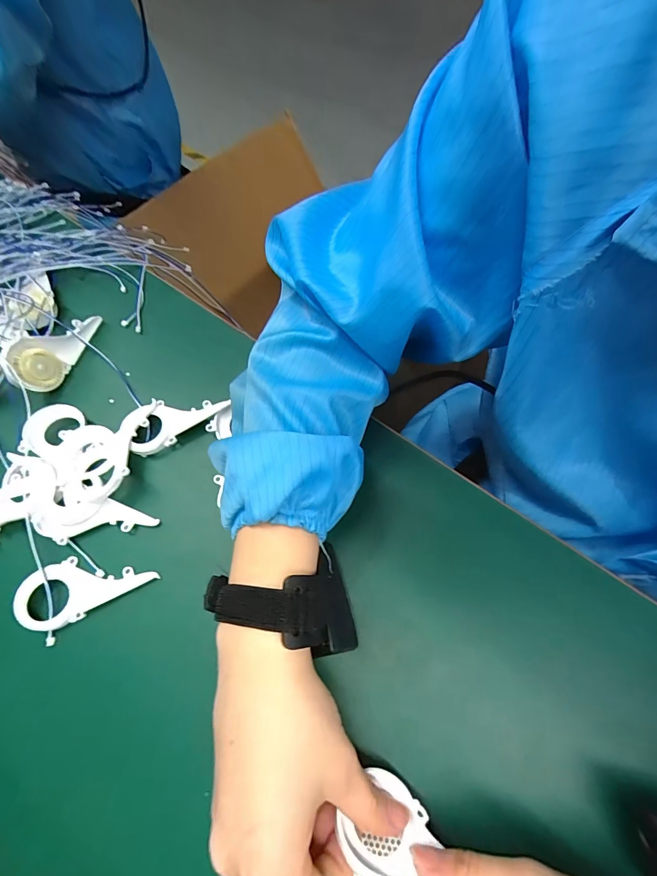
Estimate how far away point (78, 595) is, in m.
0.27
